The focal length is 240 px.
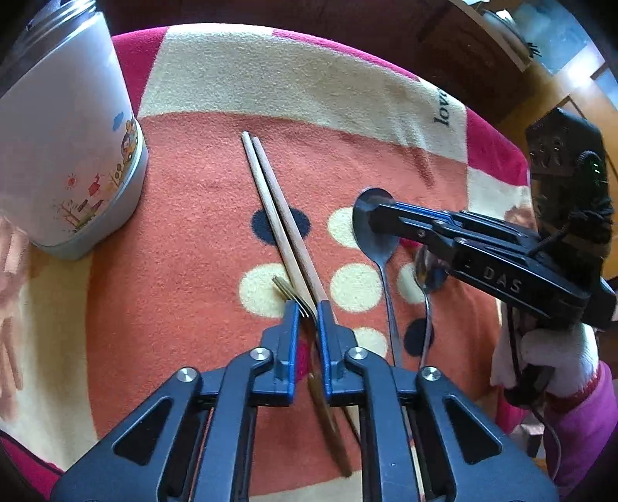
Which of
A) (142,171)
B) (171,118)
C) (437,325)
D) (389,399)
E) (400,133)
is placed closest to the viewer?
(389,399)

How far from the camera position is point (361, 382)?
0.068m

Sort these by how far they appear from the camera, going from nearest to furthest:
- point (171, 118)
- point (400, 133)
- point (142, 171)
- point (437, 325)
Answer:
point (142, 171) → point (171, 118) → point (437, 325) → point (400, 133)

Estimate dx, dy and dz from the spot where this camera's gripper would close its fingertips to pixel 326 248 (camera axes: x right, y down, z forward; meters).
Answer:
(0.013, -0.037, 0.019)

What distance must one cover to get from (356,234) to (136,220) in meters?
0.143

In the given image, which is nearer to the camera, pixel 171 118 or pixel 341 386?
pixel 341 386

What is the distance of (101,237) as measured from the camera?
0.325 feet

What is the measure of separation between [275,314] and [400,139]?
0.191 m

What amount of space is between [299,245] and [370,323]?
0.067 metres

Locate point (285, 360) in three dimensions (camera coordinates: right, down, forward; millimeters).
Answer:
(-7, 38, 78)

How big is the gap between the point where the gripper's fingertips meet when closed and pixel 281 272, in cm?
2.8

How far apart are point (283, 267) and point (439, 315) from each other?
0.130 metres

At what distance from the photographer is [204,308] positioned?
0.117 meters

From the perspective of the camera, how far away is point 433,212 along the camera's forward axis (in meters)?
0.141

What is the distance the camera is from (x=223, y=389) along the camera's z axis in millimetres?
62

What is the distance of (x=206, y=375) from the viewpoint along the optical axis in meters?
0.071

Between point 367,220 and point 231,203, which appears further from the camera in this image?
point 367,220

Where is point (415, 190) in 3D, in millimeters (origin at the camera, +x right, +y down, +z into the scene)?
(99, -56, 194)

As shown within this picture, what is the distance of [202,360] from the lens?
0.108 m

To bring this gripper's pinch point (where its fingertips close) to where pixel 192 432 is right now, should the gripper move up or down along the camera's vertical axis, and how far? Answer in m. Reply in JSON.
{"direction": "down", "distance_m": 0.018}

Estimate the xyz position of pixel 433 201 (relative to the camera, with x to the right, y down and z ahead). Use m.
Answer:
(0.121, -0.049, 0.199)

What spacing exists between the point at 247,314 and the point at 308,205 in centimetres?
7.9

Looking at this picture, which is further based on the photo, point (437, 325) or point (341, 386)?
point (437, 325)

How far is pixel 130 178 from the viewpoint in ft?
0.330

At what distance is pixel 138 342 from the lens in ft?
0.322

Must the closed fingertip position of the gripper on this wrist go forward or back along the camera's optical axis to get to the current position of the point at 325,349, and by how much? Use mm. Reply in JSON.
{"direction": "back", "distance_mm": 46}

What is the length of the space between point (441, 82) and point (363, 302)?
105.9cm
